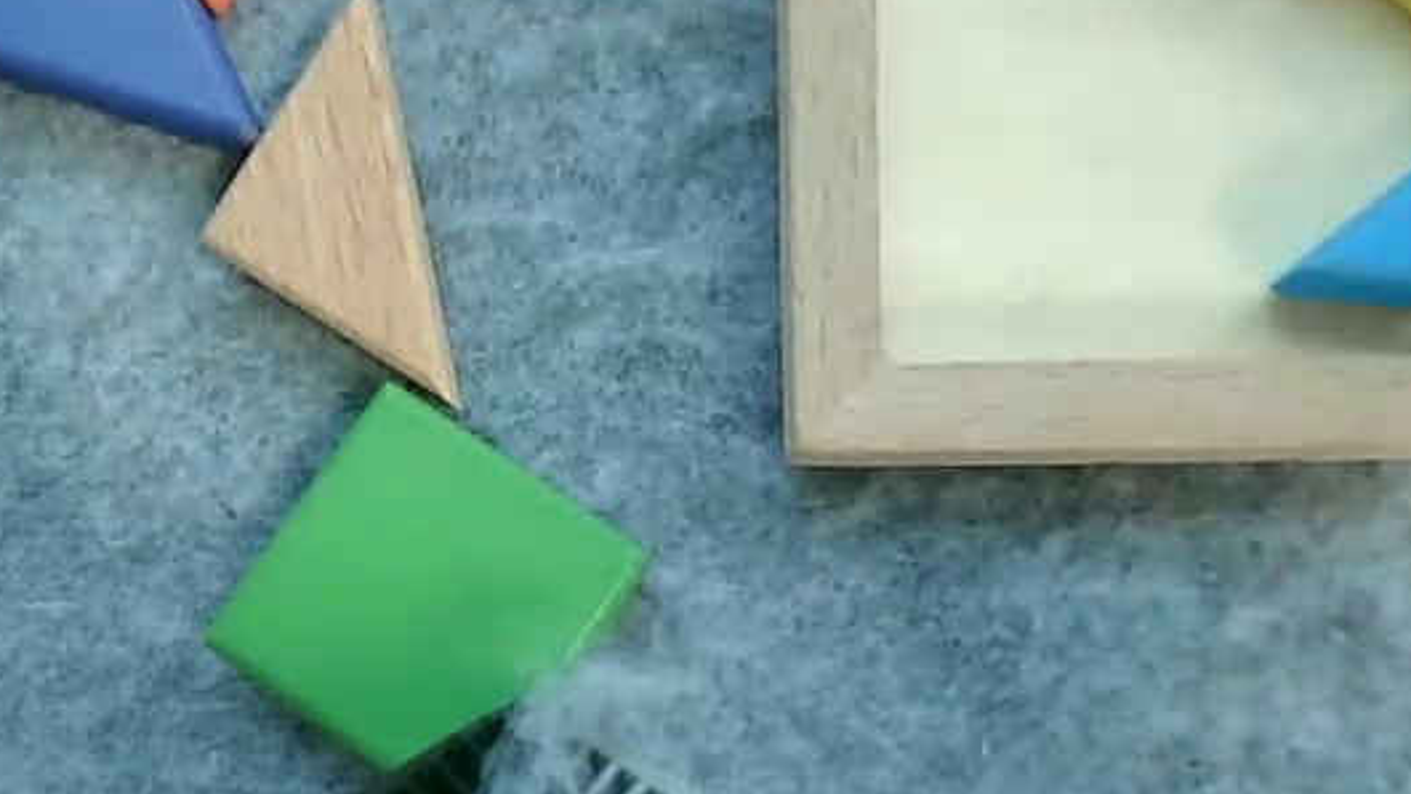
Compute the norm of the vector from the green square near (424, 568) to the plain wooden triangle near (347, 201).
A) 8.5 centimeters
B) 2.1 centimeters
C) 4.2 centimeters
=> C
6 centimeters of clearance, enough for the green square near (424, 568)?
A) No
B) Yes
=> B
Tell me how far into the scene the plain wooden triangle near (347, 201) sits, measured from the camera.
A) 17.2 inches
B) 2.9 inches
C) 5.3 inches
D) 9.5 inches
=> C
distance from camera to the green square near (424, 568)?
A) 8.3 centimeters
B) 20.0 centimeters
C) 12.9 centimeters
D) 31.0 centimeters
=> C
